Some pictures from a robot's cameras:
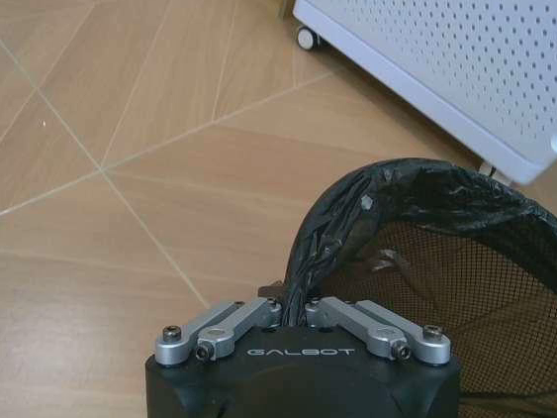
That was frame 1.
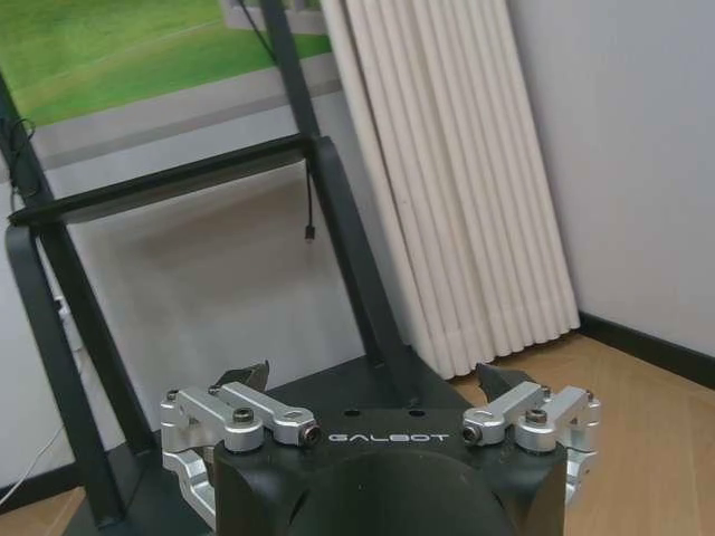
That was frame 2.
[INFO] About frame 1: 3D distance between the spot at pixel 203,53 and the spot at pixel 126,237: 43.2 cm
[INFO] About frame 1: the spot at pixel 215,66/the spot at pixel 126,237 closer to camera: the spot at pixel 126,237
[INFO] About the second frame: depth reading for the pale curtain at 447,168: 90.7 cm
